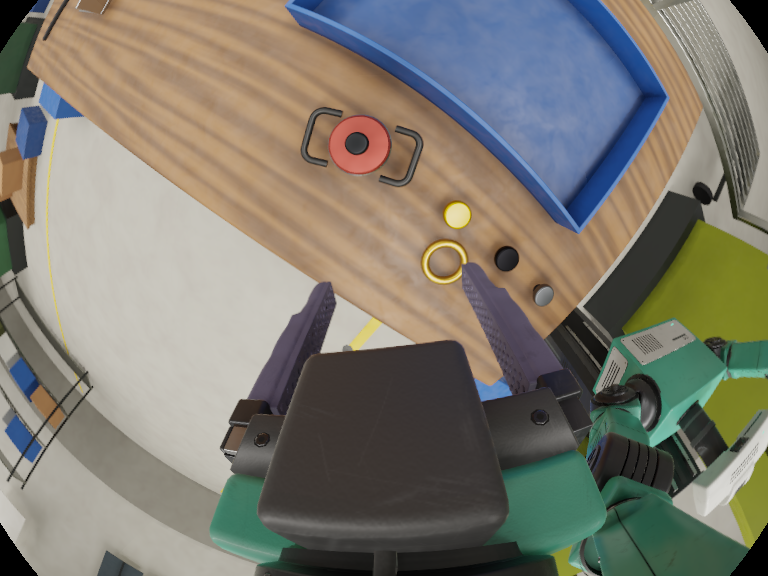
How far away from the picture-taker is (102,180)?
3.304 feet

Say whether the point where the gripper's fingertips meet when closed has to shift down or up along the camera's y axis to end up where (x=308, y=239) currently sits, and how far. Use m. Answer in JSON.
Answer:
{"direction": "up", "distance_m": 0.075}

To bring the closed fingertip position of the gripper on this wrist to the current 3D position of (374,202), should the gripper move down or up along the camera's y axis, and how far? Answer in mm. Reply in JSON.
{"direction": "up", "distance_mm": 124}

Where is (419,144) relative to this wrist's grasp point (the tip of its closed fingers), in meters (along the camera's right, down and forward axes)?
(0.036, -0.178, 0.138)

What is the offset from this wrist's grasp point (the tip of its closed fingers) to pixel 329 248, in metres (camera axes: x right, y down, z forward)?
(-0.095, -0.060, 0.253)

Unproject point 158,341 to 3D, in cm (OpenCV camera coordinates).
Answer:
(-176.2, 41.8, 157.7)

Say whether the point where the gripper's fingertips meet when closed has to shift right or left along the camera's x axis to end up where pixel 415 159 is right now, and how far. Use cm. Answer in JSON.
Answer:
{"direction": "right", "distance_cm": 3.2}

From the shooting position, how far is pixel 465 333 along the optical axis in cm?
49.0

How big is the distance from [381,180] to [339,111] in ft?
0.355

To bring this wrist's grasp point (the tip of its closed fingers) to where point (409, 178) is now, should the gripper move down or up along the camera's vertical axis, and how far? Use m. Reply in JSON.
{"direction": "up", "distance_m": 0.137}

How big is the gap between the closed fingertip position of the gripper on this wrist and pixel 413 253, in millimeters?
262

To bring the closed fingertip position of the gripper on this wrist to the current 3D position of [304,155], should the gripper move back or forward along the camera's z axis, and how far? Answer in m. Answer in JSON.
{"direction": "forward", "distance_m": 0.145}

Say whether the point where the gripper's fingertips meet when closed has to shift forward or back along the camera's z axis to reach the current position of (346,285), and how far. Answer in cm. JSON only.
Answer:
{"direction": "forward", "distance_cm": 28.2}

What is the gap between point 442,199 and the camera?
0.383 meters

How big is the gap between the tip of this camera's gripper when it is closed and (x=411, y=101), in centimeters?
30.2

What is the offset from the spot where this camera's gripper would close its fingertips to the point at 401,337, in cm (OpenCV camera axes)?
(8.7, 27.1, 128.7)

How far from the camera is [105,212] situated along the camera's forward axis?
1.109 m

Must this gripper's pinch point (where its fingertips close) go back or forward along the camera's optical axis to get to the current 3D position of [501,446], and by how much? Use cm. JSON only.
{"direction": "back", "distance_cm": 12.2}

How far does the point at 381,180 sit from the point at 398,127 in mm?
74

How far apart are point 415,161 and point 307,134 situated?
0.472 ft
